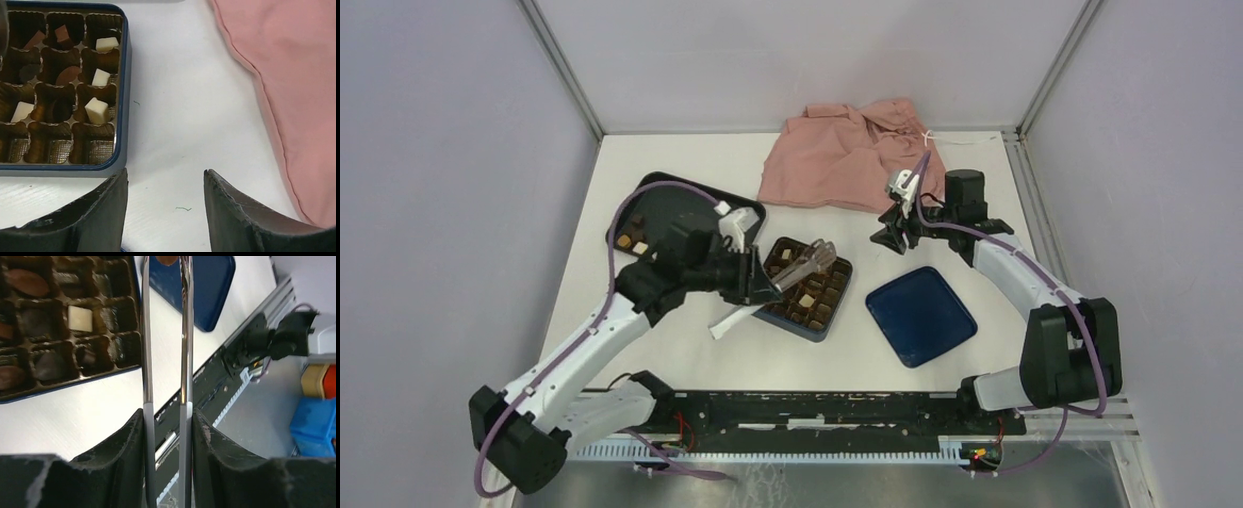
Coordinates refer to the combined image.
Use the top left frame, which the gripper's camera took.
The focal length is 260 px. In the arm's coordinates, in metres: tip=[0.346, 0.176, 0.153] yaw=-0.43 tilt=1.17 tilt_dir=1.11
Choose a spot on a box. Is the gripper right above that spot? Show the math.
Box: pixel (122, 90)
Where the gripper would land: (157, 196)
Offset right in the image: about -0.038 m
Offset up in the image: about 0.099 m
Image right, in the arm's axes = (cos(yaw), sin(yaw)) = (cos(-0.43), sin(-0.43)) = (0.909, -0.417)
Image up, in the arm's axes = (-sin(yaw), cos(yaw)) = (0.417, 0.909)
Move = offset right * image right + offset up * image up = -0.038 * (0.909, -0.417) + 0.099 * (0.417, 0.909) = (0.007, 0.106) m
Target = tip + move = (0.346, 0.176) + (0.007, 0.106) = (0.353, 0.282) m
Distance to move = sqrt(0.007^2 + 0.106^2) = 0.106 m
Lined up (within 0.02 m)? 0.106 >= 0.02, so no
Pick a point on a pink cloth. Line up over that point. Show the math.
Pink cloth: pixel (335, 90)
Where the gripper would land: (157, 196)
Offset right in the image: about 0.206 m
Offset up in the image: about 0.120 m
Image right, in the arm's axes = (cos(yaw), sin(yaw)) = (cos(-0.43), sin(-0.43)) = (0.909, -0.417)
Image up, in the arm's axes = (-sin(yaw), cos(yaw)) = (0.417, 0.909)
Move = offset right * image right + offset up * image up = 0.206 * (0.909, -0.417) + 0.120 * (0.417, 0.909) = (0.237, 0.023) m
Target = tip + move = (0.346, 0.176) + (0.237, 0.023) = (0.583, 0.199) m
Distance to move = sqrt(0.237^2 + 0.023^2) = 0.238 m
Lined up to begin with (within 0.02 m)? 0.238 >= 0.02, so no
